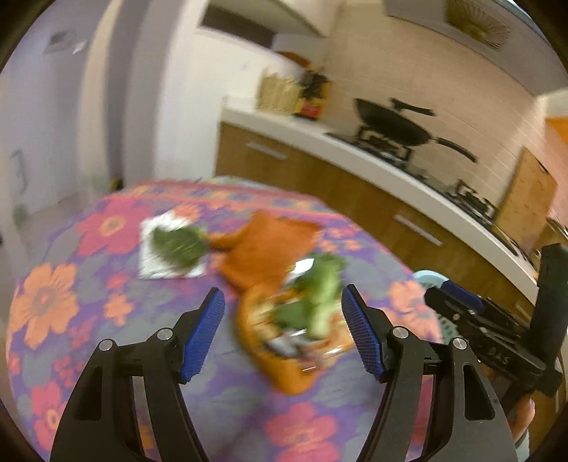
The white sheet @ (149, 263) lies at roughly 212 millimetres from the camera.
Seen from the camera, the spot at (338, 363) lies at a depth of 184 millimetres.
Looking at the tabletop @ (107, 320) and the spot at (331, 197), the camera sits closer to the tabletop @ (107, 320).
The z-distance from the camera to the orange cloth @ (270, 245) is 215 millimetres.
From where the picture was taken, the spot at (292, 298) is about 202 millimetres away.
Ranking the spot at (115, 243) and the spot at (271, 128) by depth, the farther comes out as the spot at (271, 128).
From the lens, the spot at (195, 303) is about 200 millimetres away.
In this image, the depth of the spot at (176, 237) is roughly 220 millimetres.
